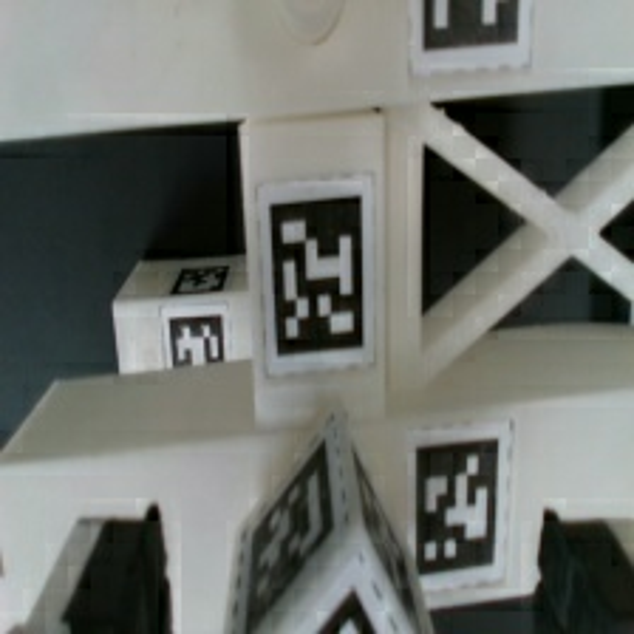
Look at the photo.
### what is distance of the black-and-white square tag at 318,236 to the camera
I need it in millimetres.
Depth: 100mm.

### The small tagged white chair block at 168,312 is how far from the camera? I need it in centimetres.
About 17.1cm from the camera.

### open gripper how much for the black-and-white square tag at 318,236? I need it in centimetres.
Maybe 2.4cm.

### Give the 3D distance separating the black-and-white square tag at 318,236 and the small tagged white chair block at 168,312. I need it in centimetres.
My estimate is 9.2cm.

